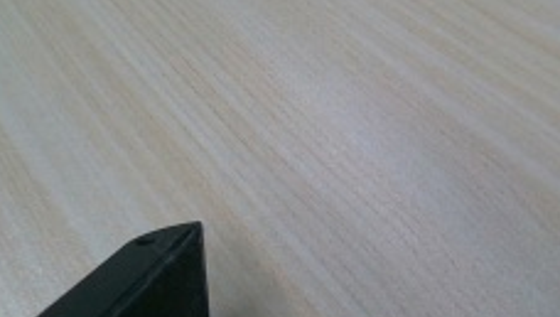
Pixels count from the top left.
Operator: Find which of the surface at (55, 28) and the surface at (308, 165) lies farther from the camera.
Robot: the surface at (55, 28)
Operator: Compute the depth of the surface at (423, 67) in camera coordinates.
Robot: 13.4 cm
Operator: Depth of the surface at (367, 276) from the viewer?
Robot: 10.6 cm
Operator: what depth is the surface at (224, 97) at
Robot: 13.8 cm
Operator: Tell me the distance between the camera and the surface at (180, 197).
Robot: 12.4 cm
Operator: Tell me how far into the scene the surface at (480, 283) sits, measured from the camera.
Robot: 10.1 cm
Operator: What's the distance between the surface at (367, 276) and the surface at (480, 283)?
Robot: 2.3 cm
